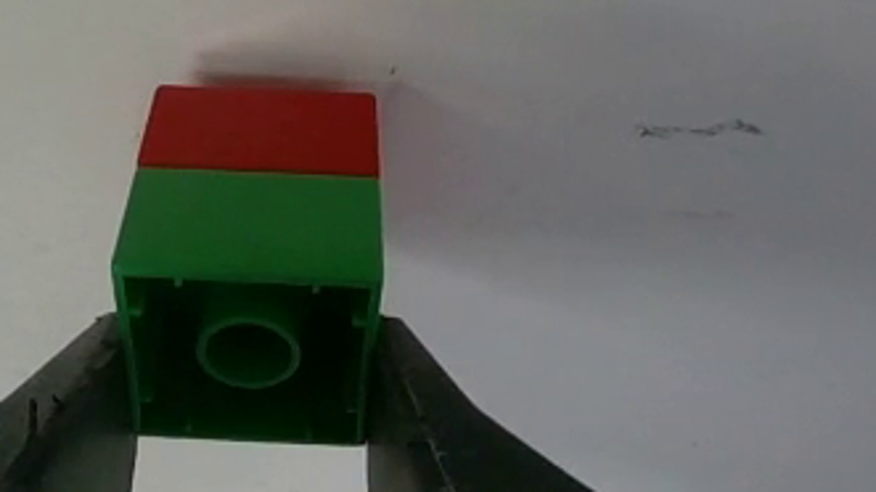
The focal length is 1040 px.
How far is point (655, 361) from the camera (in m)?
0.190
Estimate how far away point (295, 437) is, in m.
0.143
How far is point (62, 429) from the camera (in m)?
0.099
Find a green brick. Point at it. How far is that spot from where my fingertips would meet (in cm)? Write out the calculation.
Where the fingertips would meet: pixel (250, 335), depth ≈ 14.9 cm
Green brick: pixel (247, 271), depth ≈ 12.5 cm
Forward = object depth - fingertip depth = 12.5 - 14.9 = -2.4 cm
Right of the fingertips ≈ 0.0 cm
Down from the fingertips ≈ -1.1 cm
Straight-line distance = √(forward² + right² + down²) = √((-2.4)² + 0.0² + (-1.1)²) = 2.6 cm
